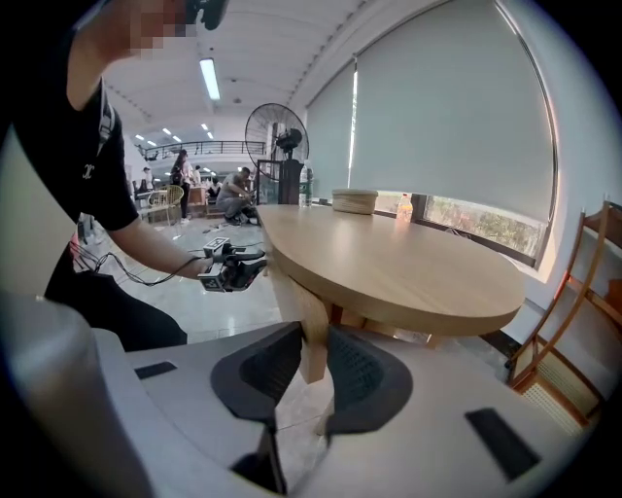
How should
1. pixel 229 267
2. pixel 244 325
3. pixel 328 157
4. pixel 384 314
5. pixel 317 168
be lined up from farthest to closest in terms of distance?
pixel 317 168 → pixel 328 157 → pixel 244 325 → pixel 229 267 → pixel 384 314

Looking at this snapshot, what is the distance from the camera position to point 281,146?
1.270 metres

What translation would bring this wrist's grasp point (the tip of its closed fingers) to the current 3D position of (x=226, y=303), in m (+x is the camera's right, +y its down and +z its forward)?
(-0.569, 0.295, 0.749)

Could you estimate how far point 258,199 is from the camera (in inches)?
94.34

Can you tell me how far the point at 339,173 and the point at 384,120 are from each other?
3.051ft

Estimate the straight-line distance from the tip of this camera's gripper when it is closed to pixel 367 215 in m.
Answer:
0.574

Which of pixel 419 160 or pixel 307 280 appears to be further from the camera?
pixel 419 160

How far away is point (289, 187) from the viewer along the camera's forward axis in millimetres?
1494

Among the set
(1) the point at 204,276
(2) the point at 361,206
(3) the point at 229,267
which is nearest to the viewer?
(1) the point at 204,276

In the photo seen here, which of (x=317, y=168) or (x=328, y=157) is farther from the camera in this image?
(x=317, y=168)

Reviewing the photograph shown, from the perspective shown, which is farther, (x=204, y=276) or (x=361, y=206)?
(x=361, y=206)

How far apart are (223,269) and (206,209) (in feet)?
13.610

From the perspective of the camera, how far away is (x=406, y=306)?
6.4 centimetres

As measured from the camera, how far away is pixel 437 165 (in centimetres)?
80.7

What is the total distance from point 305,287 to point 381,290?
5.1 cm

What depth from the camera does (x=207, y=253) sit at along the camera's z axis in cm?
38.4

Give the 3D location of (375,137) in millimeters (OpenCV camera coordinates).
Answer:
(642, -1198, 1270)

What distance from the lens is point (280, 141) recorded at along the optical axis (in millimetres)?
1241

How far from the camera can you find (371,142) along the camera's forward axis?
133.1 centimetres

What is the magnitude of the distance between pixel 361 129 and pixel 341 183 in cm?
73.5

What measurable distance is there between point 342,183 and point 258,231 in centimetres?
144.4

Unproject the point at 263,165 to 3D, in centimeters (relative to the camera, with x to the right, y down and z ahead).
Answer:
(-85.7, -143.5, 221.3)

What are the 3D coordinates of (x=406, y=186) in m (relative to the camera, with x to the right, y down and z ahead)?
(0.785, -0.553, 1.083)

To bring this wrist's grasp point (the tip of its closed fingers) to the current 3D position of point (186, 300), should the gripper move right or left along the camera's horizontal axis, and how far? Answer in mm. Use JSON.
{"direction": "left", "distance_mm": 895}

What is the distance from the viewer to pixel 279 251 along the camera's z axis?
0.126 m

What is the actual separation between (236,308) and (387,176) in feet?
5.432

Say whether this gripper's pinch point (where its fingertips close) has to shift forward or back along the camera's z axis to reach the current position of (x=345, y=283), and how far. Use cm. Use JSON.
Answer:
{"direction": "back", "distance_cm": 2.4}
